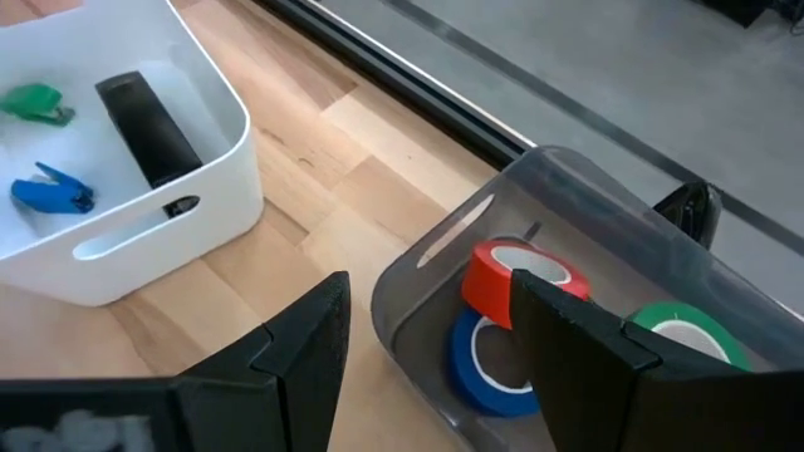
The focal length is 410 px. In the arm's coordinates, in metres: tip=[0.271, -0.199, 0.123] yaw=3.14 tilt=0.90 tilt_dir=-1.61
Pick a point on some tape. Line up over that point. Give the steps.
Tape: pixel (489, 286)
Going straight down, the gripper lands at: (409, 383)
Offset right in the image ≈ 0.037 m
Offset up in the image ≈ 0.036 m
Image right, in the arm's axes = (cos(yaw), sin(yaw)) = (cos(3.14), sin(3.14)) = (-1.000, 0.002)
Image up, in the arm's axes = (-sin(yaw), cos(yaw)) = (-0.002, -1.000)
Move = offset right × image right + offset up × image up = 0.037 × (-1.000, 0.002) + 0.036 × (-0.002, -1.000) = (-0.037, -0.036) m
Goal = tip + move = (0.271, -0.199) + (-0.037, -0.036) = (0.234, -0.235) m
Distance to move = √((-0.037)² + (-0.036)²) = 0.052 m
Already lined up (within 0.02 m)? 0.052 ≥ 0.02, so no
